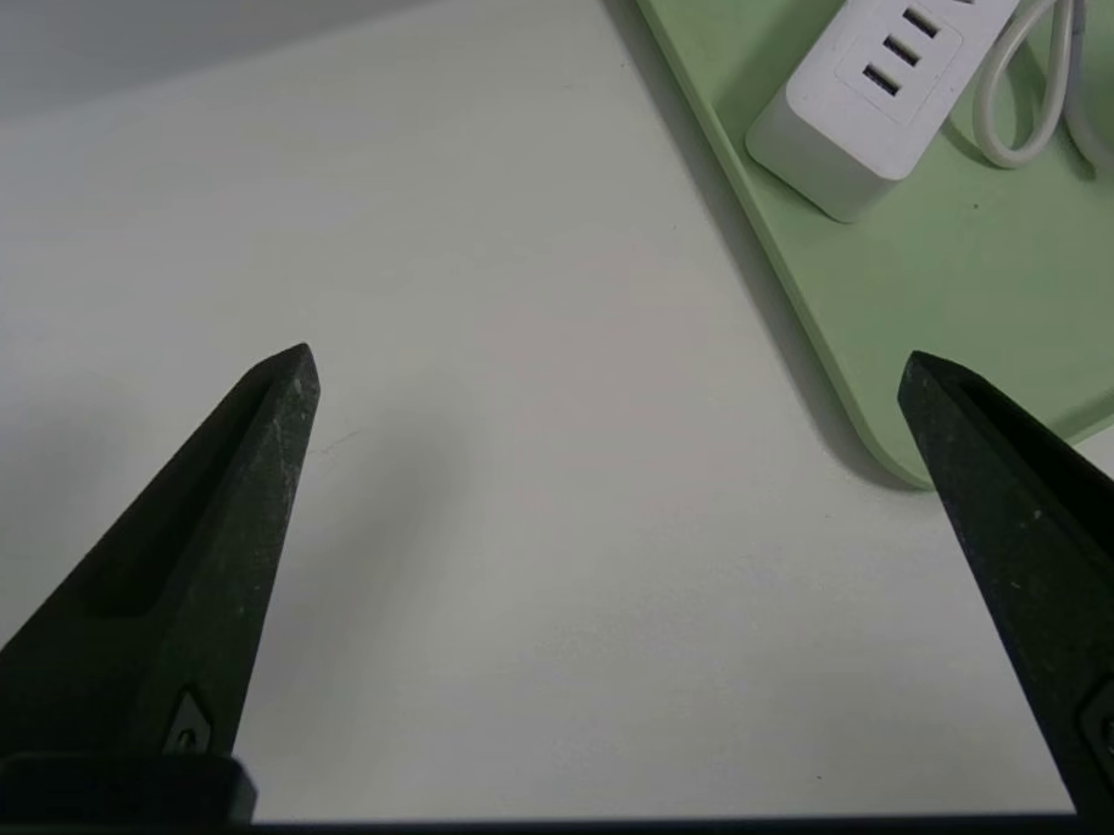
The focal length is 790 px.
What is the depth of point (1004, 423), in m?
0.102
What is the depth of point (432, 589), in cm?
22.6
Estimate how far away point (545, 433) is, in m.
0.241
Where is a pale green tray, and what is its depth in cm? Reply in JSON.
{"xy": [1069, 278], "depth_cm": 28.0}
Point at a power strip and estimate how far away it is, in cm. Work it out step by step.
Location: (847, 126)
Endpoints: (838, 12), (956, 101)
Span in the image = sqrt((956 - 838)^2 + (101 - 12)^2) = 148 px
Actual span: about 4.7 cm
Depth = focal length * actual span / span in the image = 790 * 4.7 / 148 = 25.1 cm
